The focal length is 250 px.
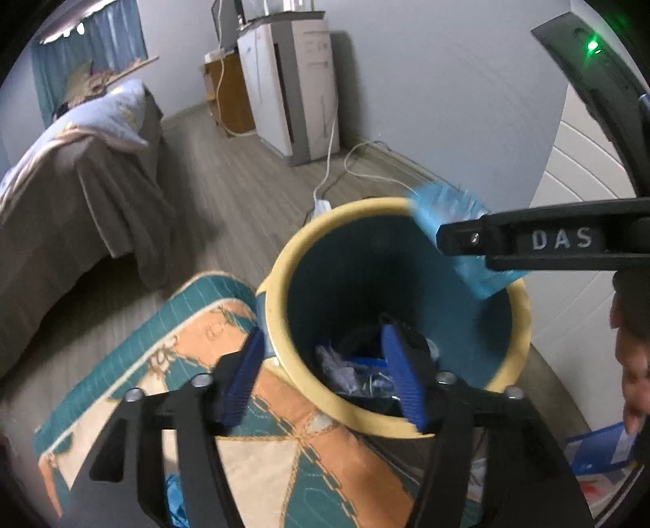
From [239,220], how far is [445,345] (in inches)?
25.13

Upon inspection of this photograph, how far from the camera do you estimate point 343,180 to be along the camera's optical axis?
0.800m

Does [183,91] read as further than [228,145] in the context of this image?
Yes

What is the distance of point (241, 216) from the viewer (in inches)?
28.67

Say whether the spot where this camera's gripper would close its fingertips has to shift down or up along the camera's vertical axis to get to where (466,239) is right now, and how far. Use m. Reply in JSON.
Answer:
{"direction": "up", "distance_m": 0.049}

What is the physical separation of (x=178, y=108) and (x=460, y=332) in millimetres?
3162

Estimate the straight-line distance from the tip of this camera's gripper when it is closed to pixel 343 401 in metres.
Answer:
0.066

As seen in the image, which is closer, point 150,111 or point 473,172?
point 473,172

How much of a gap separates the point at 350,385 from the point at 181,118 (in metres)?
2.984

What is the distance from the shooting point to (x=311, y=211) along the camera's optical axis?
708 mm

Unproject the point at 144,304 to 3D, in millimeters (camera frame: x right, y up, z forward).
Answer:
(-494, -99, 547)

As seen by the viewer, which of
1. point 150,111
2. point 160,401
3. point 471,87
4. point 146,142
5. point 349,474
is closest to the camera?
point 160,401

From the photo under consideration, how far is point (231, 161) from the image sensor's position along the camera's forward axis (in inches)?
39.61

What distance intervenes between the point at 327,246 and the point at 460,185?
20.72 inches

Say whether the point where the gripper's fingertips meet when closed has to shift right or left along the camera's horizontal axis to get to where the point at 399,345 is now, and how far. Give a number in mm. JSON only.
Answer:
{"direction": "right", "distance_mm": 31}

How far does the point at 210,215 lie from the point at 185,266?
0.702ft

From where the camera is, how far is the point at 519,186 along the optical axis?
430 millimetres

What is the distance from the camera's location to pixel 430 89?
0.496 m

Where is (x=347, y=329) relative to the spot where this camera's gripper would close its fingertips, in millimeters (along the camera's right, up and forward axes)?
(34, -61, 253)

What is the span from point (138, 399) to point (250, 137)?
1399 millimetres

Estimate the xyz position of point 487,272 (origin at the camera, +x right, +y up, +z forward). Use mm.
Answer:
(95, -2, 125)

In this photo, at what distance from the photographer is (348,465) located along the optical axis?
0.479 feet

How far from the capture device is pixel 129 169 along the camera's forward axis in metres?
0.471

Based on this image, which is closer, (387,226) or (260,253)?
(387,226)

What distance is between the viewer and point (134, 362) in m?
0.203

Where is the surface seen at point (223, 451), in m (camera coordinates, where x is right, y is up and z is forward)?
(-0.086, -0.154, 0.156)

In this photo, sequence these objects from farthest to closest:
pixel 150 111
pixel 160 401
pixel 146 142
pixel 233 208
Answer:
pixel 150 111, pixel 233 208, pixel 146 142, pixel 160 401
